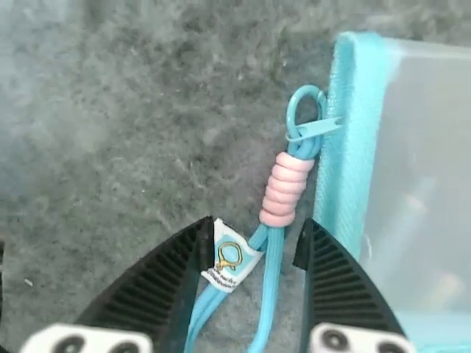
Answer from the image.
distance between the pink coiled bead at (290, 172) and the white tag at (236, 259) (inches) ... 2
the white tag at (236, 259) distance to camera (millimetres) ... 153
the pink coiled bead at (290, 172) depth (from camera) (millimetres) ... 135
